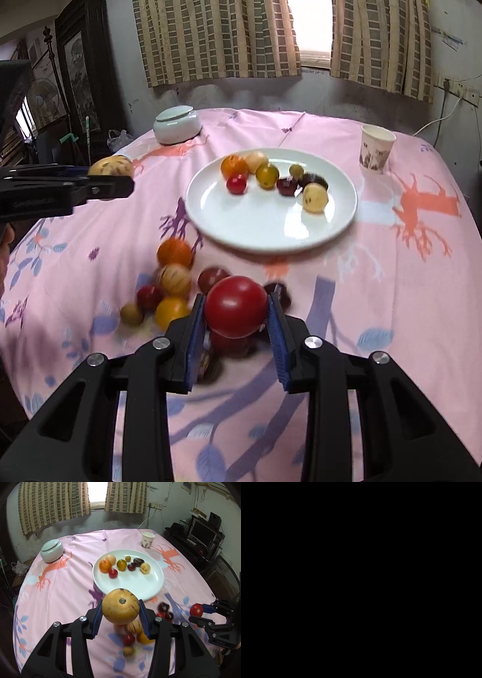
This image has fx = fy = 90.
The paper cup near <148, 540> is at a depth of 42.3 centimeters.
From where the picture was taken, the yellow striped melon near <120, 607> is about 9.5 centimeters away.
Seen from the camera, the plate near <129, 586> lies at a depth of 30.8 centimeters.
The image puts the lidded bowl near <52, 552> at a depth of 34.4 centimeters.
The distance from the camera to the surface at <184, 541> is 86.4 centimeters.
